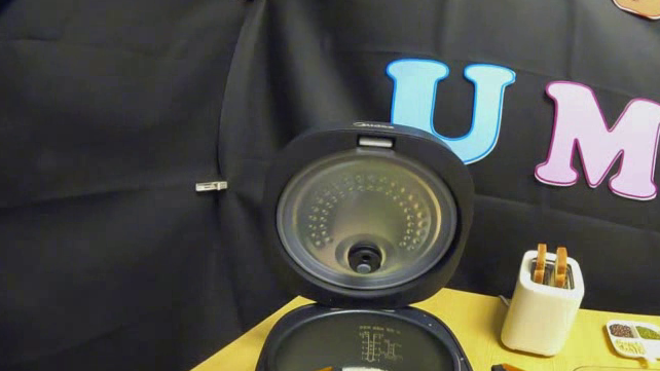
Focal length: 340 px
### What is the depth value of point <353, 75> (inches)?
35.3 in

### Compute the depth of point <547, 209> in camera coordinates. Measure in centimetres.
70.9 cm

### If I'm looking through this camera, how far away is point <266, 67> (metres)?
0.993 m

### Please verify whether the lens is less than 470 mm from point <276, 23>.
no

